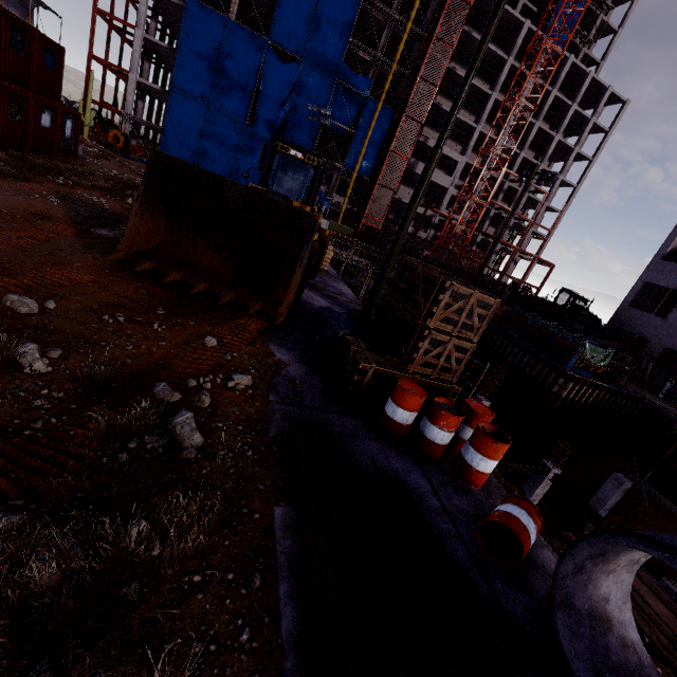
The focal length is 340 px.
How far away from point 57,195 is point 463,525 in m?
15.5

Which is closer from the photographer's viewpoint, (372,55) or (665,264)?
(665,264)

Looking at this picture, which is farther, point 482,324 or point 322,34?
point 322,34

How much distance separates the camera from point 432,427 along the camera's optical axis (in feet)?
18.2

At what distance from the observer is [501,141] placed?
46.8 m

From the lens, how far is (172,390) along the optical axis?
188 inches

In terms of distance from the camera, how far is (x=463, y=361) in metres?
6.64

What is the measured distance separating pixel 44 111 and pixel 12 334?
63.3 ft

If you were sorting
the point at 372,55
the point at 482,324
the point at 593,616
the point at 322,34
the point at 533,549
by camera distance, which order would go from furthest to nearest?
1. the point at 372,55
2. the point at 322,34
3. the point at 482,324
4. the point at 533,549
5. the point at 593,616

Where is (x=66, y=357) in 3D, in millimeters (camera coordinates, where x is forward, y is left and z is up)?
(4539, 3653, -248)

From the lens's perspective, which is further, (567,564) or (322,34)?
(322,34)

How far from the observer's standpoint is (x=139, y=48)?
35.0 meters

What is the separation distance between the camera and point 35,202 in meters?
9.65

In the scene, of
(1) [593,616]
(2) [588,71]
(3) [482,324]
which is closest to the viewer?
(1) [593,616]

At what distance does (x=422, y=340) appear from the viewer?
6289mm

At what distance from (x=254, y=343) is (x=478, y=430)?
4431 mm

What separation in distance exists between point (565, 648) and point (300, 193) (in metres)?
13.0

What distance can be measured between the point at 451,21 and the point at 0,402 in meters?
51.8

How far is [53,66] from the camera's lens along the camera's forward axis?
16.4 meters

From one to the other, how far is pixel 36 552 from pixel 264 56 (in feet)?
152

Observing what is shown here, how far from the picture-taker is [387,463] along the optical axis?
511cm

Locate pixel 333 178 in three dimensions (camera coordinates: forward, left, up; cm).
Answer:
(4416, 62, 2091)

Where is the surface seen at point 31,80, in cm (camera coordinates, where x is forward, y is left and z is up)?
(1525, 1384, 1160)
